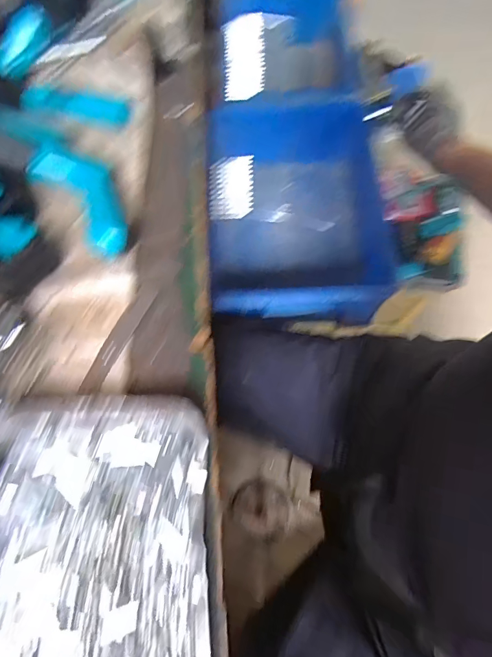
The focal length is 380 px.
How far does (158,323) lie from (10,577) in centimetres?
23.2

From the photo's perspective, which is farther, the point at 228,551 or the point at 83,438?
the point at 228,551

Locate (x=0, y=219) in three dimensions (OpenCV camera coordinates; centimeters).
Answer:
(-24.1, -10.7, 37.5)

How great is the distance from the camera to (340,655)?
386 mm

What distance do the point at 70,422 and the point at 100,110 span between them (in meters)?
0.362

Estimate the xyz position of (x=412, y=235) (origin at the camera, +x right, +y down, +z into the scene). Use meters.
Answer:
(0.310, -0.174, 0.713)

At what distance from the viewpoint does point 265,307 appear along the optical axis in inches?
23.21

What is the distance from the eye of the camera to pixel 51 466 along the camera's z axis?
0.314 meters

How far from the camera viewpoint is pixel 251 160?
0.790 meters

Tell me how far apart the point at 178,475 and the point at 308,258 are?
1.765 ft

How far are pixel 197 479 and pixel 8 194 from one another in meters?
0.329

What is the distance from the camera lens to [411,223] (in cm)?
71.8

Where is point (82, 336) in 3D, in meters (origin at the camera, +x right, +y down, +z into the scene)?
(-0.159, 0.008, 0.371)

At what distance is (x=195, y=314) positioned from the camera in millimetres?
387

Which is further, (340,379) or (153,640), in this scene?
(340,379)

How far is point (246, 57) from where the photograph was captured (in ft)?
2.844

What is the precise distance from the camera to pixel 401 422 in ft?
1.282

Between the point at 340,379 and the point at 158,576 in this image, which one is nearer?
the point at 158,576

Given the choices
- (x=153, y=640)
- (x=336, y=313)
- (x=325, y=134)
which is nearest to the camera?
(x=153, y=640)

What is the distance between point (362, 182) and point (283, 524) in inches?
28.71

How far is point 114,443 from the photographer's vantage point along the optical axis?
1.052ft

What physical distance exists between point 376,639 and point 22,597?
336 millimetres

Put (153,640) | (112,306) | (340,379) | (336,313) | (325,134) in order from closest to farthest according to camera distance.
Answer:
(153,640)
(112,306)
(340,379)
(336,313)
(325,134)
